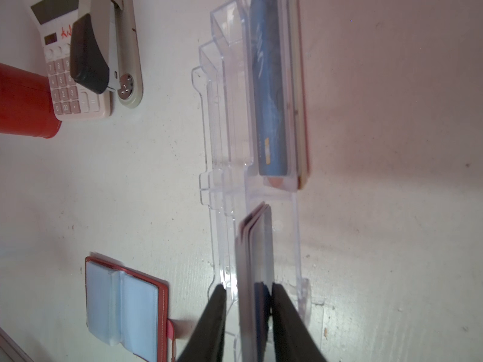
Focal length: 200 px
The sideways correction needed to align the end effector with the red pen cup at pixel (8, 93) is 0.316 m to the left.
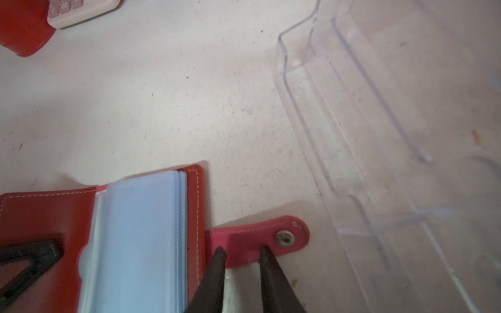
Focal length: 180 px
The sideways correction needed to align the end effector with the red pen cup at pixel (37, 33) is 0.281 m to the left.
